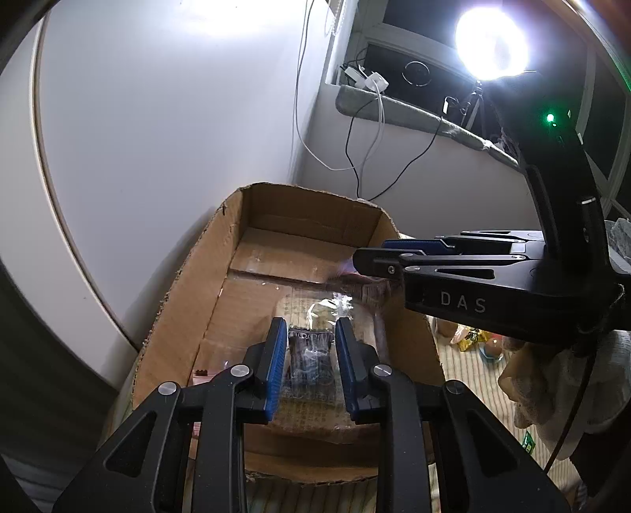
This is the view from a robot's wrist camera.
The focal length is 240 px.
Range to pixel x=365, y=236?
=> Approx. 28.9 cm
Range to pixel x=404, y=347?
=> Approx. 16.7 cm
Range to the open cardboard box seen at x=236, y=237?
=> Approx. 25.4 cm
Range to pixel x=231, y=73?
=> Approx. 16.6 cm
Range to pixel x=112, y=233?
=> Approx. 11.0 cm
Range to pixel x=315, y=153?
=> Approx. 60.9 cm
